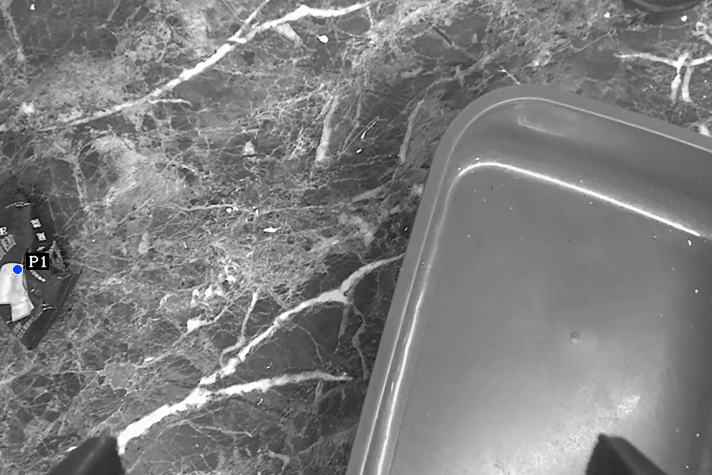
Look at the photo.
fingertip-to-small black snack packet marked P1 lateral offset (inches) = left: 7
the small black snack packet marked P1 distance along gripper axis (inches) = 6
